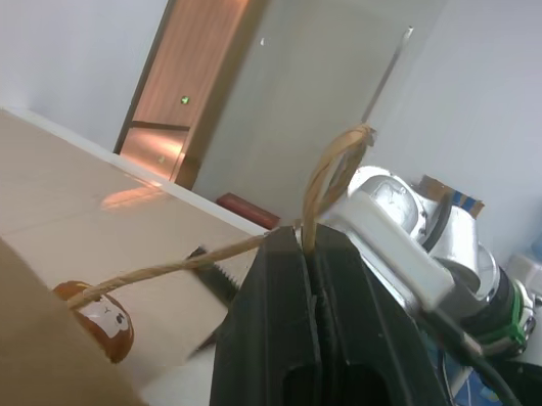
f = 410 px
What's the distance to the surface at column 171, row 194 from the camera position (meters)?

0.752 meters

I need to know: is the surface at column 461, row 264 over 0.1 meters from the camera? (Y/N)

Y

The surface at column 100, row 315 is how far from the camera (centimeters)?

26.7 centimeters

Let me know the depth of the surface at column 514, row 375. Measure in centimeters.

29.7 centimeters

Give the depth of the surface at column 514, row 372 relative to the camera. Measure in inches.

11.7 inches

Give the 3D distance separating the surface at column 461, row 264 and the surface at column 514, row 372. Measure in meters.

0.134 meters

